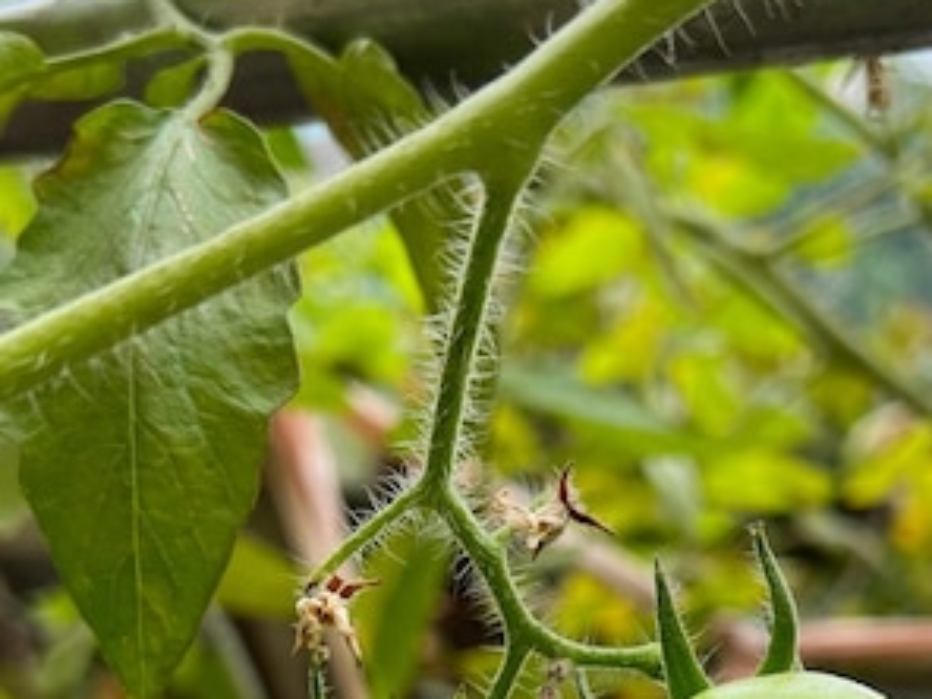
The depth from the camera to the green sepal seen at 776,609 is thirty-one centimetres.
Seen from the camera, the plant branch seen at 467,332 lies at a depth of thirty-one centimetres.
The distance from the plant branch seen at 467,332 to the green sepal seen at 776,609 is five centimetres.
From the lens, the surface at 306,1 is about thirty-six centimetres away.
